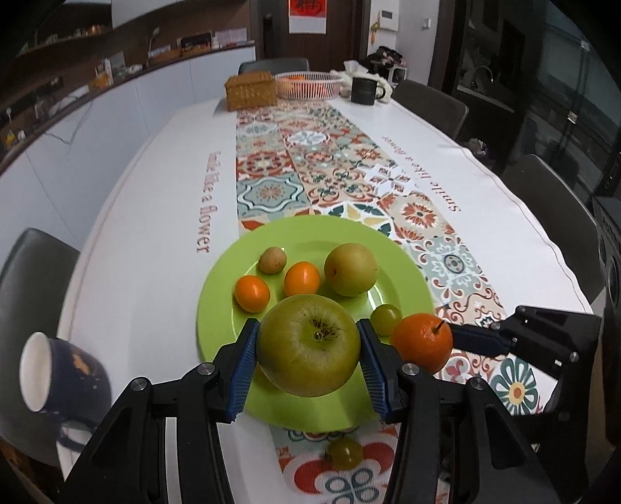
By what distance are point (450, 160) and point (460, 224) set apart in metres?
0.243

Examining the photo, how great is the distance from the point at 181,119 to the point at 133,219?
532 mm

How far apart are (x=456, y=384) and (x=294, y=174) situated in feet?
1.182

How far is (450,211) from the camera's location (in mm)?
323

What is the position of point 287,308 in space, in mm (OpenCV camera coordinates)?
(-9, 18, 97)

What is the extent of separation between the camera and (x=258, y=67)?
870 mm

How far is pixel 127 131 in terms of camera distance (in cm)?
99.6

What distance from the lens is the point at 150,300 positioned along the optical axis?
0.225m

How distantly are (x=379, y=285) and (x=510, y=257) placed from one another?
0.808 ft

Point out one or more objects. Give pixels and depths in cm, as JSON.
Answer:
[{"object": "patterned runner", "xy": [311, 155], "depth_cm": 40.6}, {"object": "big green apple", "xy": [309, 345], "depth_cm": 8.7}, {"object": "green plate", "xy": [404, 279], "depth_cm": 22.7}]

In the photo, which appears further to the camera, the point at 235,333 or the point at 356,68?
the point at 356,68

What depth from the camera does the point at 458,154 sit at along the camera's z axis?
0.470 meters

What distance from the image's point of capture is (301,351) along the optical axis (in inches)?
3.37

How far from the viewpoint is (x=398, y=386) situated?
71mm

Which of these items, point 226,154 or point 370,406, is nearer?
point 370,406

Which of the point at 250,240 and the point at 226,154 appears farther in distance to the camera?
the point at 226,154

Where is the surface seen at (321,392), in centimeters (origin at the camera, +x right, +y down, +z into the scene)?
(0.6, 5.4, 9.0)

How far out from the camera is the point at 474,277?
248 mm
